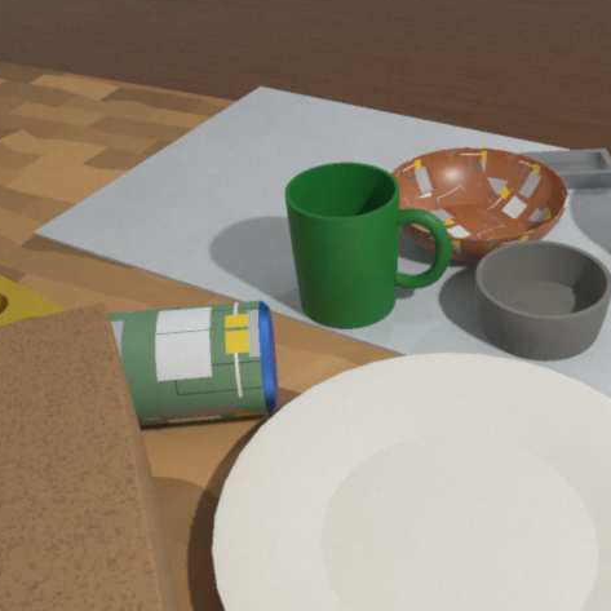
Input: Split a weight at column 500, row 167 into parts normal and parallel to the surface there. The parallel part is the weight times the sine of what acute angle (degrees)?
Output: 62 degrees.
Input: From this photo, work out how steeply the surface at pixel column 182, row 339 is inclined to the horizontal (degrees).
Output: 26 degrees.
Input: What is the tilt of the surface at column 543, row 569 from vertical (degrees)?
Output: 90 degrees.
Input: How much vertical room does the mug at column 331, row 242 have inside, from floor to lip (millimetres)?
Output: 83 mm.
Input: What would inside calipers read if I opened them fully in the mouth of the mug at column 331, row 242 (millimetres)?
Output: 67 mm.
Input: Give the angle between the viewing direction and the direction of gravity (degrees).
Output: 53 degrees.
